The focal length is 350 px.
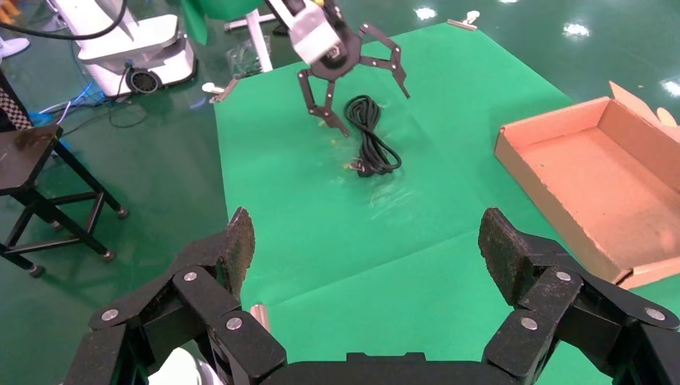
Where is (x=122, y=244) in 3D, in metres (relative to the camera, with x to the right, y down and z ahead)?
(-0.904, 0.196, 1.425)

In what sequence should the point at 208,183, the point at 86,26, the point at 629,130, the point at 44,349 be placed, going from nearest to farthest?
1. the point at 629,130
2. the point at 44,349
3. the point at 208,183
4. the point at 86,26

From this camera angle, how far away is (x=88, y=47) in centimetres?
202.1

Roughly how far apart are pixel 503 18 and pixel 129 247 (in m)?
2.308

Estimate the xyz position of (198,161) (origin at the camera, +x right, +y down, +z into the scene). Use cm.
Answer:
(-71.7, -17.3, 173.8)

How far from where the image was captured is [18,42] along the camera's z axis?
9.841ft

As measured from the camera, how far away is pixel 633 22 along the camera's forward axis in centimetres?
183.4

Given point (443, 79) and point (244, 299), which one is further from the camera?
point (443, 79)

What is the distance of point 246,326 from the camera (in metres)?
0.082

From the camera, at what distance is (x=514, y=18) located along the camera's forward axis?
6.656ft

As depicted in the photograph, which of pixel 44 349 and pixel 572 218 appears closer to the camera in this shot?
pixel 572 218

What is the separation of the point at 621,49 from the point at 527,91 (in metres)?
1.597

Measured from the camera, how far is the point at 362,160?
1.718 feet

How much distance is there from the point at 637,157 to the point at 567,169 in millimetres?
96

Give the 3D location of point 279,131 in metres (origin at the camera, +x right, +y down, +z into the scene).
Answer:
(-0.112, -0.115, 0.622)

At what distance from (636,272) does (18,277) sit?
6.117 ft

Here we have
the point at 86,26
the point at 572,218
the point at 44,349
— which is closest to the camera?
the point at 572,218

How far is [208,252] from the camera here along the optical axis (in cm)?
11.3

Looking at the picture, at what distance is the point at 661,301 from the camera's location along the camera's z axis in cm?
37.3

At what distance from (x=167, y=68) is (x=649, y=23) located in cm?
272.0

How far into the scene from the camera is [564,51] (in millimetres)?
1758

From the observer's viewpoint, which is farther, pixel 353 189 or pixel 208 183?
pixel 208 183

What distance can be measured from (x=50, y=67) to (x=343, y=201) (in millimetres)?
3205
